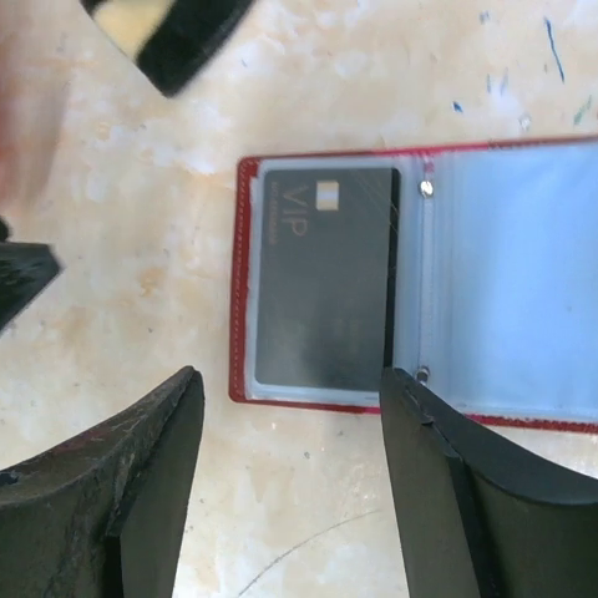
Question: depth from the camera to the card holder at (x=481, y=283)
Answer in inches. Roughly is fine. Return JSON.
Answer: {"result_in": 8}

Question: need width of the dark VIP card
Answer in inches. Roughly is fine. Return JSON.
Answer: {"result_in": 2}

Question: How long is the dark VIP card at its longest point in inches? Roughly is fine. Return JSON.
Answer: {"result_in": 3}

